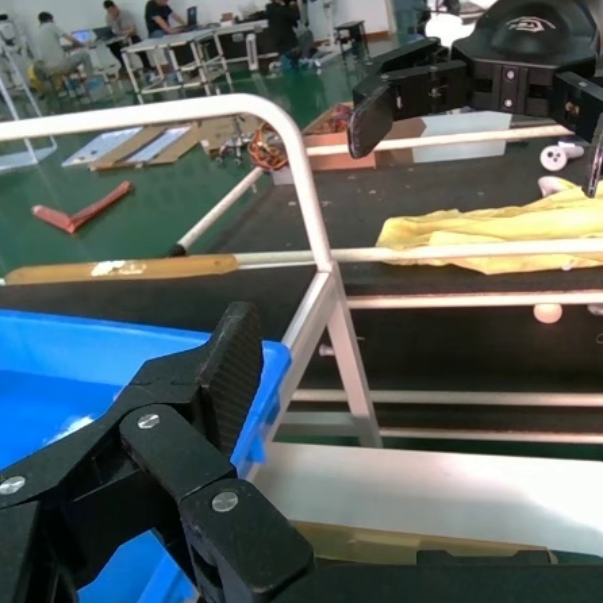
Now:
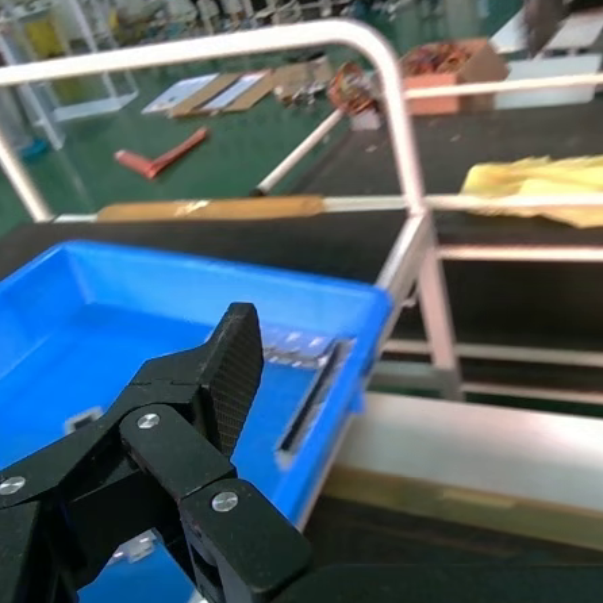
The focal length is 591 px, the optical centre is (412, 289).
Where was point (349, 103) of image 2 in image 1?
[270, 160]
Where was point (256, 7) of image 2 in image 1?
[181, 61]
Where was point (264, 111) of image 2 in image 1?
[191, 163]
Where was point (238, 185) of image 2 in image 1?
[163, 238]
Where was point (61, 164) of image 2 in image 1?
out of view
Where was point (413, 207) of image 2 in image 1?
[320, 264]
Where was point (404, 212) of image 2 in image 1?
[313, 269]
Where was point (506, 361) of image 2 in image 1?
[428, 404]
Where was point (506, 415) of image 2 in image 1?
[416, 457]
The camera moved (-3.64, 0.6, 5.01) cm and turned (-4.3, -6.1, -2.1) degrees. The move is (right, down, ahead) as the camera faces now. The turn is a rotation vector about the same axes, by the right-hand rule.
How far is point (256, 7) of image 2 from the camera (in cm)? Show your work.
Match in image 1: (181, 61)
Lens distortion: small
Corrected for the turn = (181, 61) rotated by (4.3, 6.1, 2.1) degrees = (254, 10)
Shift in y = 10 - 7 = 3 px, too small to triangulate
Depth by eye ~ 614.7 cm
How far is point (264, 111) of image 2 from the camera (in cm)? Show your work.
Match in image 1: (191, 163)
Lens distortion: small
Corrected for the turn = (191, 163) rotated by (4.3, 6.1, 2.1) degrees = (262, 114)
Shift in y = 114 - 111 = 3 px, too small to triangulate
Depth by eye ~ 472.3 cm
